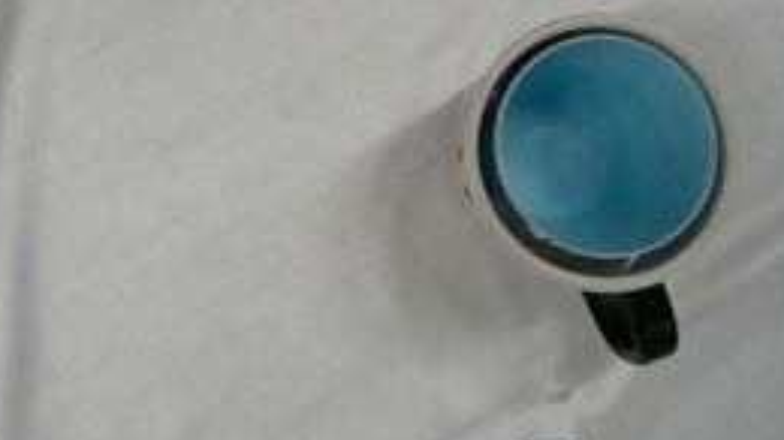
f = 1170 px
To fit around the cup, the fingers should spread 9.1 cm.
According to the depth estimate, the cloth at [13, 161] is 49.1 cm from the camera.
